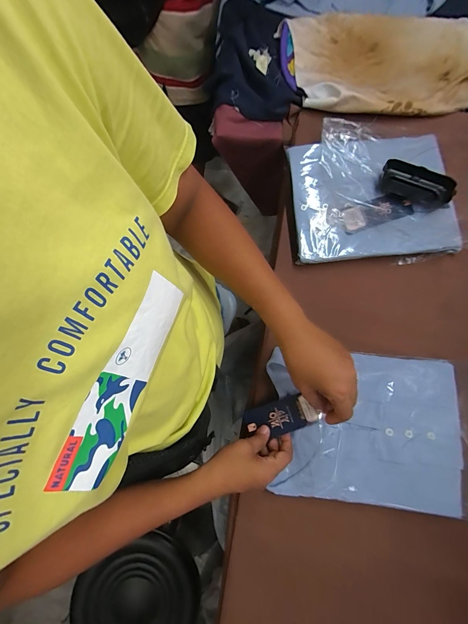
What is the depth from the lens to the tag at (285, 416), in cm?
40.1
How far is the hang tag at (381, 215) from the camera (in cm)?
46.1
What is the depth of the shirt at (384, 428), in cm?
40.1
